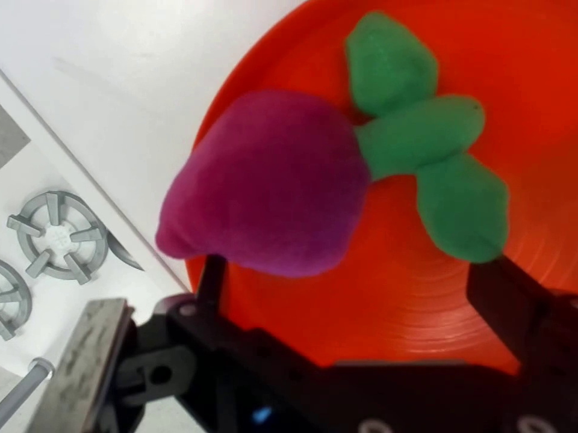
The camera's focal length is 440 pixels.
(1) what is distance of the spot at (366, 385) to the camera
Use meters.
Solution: Maybe 0.086 m.
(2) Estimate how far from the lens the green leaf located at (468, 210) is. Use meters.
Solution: 0.143 m.
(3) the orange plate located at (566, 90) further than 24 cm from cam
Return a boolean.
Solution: false
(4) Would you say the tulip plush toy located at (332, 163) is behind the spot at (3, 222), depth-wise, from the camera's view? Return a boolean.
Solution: false
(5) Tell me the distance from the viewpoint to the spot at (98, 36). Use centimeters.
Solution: Estimated at 16.7 cm.
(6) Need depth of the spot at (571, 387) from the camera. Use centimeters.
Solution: Depth: 8.2 cm.
